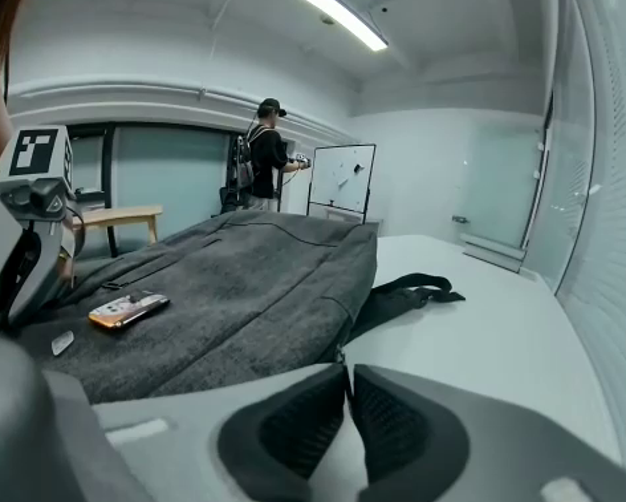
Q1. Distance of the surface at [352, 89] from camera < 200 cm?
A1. No.

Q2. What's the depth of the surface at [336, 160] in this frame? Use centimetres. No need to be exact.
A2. Somewhere near 298 cm.

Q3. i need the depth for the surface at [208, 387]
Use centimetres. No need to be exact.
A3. Its depth is about 8 cm.

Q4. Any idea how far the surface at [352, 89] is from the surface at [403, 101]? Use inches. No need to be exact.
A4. Estimated: 50 in.

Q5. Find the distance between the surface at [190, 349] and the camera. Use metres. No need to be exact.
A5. It's roughly 0.11 m from the lens.

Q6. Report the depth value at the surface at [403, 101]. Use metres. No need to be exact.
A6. 2.69 m.

